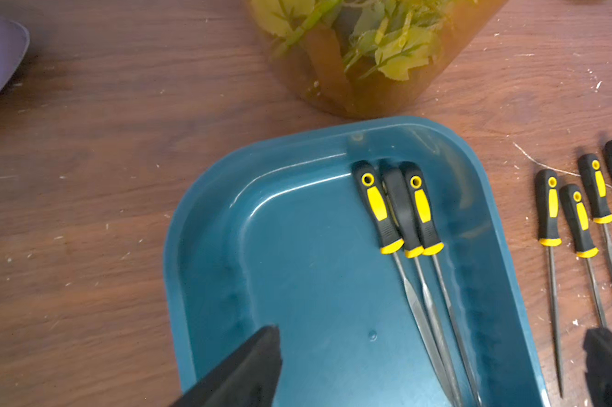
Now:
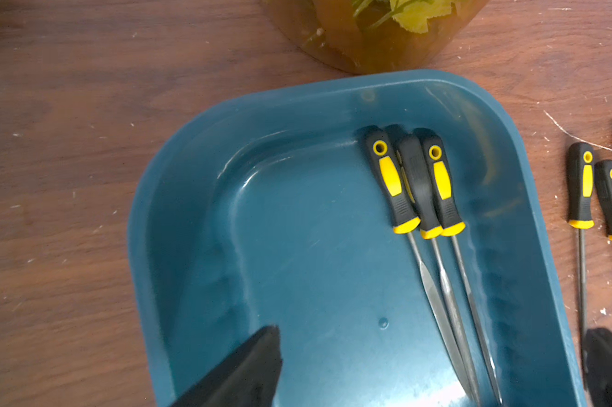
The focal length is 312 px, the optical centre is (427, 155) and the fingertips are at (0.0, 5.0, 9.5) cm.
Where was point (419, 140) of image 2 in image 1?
[402, 172]
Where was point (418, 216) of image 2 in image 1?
[401, 238]
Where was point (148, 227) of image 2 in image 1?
[179, 249]
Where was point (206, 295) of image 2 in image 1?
[218, 309]
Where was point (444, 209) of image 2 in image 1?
[425, 231]
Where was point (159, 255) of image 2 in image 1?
[186, 272]
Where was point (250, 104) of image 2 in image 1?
[261, 148]
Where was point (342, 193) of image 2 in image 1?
[336, 219]
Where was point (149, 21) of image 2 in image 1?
[174, 80]
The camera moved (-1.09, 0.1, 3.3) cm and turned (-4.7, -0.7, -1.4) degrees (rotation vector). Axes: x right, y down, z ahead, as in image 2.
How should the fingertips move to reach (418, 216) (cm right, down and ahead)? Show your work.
In image 1: (401, 238)
Lens distortion: small
With the camera's turn undone = (401, 238) rotated by (4.7, 0.7, 1.4) degrees = (404, 210)
Disparity in x = 404 - 418 = -14 px
Pixels from centre = 404 - 427 = -23 px
Depth = (focal length * move right - pixels from centre * move ahead) / disparity = (312 * (-1.09) - (-23) * 3.3) / (-14) = (-340.08 - (-75.9)) / (-14) = -264.18 / (-14) = 18.9 cm
Right of the camera: about -0.6 cm
Down from the camera: about 3.5 cm
From the fingertips = (right, down, depth) - fingertips = (-0.6, 3.5, 18.9) - (0.0, 5.0, 9.5) = (-0.6, -1.5, 9.4) cm
Is that point where the fingertips would close? no
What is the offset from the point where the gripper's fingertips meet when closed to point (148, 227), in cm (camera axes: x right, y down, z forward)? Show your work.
In image 1: (179, 249)
Lens distortion: small
With the camera's turn undone = (179, 249) rotated by (4.7, 0.7, 1.4) degrees = (188, 215)
Disparity in x = 188 - 148 = 40 px
Pixels from centre = 188 - 427 = -239 px
Depth = (focal length * move right - pixels from centre * move ahead) / disparity = (312 * (-1.09) - (-239) * 3.3) / 40 = (-340.08 - (-788.7)) / 40 = 448.62 / 40 = 11.2 cm
Right of the camera: about -10.1 cm
Down from the camera: about 2.4 cm
From the fingertips = (right, down, depth) - fingertips = (-10.1, 2.4, 11.2) - (0.0, 5.0, 9.5) = (-10.1, -2.6, 1.7) cm
Is that point where the fingertips would close? no
